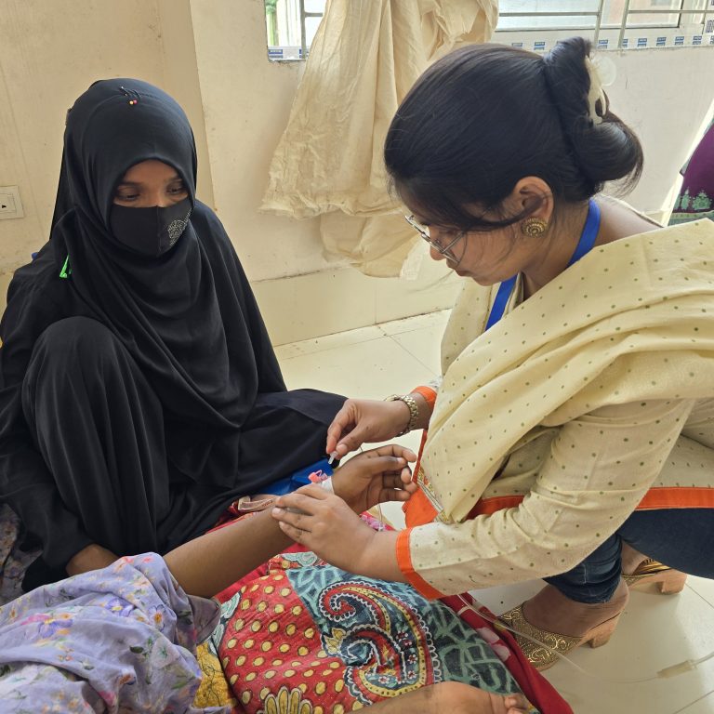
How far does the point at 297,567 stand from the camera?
48.1 inches

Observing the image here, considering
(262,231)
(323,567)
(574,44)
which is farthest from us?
(262,231)

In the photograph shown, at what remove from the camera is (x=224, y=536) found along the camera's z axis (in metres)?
1.05

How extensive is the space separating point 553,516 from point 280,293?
5.62 ft

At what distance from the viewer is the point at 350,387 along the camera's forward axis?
220 cm

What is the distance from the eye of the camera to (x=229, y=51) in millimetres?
1913

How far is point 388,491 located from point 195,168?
0.80 meters

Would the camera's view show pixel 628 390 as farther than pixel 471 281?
No

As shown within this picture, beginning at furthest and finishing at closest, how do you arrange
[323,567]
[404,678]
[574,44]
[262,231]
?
[262,231], [323,567], [404,678], [574,44]

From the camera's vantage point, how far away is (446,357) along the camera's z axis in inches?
49.0

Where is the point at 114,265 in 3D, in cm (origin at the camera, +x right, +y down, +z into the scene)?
(-49, -19, 125)

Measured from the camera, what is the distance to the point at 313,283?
243 centimetres

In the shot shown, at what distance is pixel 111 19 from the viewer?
6.40ft

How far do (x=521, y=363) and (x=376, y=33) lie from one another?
139 centimetres

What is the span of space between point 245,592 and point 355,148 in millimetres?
1425

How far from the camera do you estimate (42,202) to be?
2072mm

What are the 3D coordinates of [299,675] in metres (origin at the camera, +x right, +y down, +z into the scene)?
(-0.09, 0.51, 1.00)

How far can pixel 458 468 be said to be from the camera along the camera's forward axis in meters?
0.95

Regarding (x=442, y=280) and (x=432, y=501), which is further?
(x=442, y=280)

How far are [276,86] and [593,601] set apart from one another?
1757 mm

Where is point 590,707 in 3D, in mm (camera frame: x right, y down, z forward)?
(432, 648, 1141)

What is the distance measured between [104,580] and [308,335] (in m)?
1.76

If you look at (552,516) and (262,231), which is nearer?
(552,516)
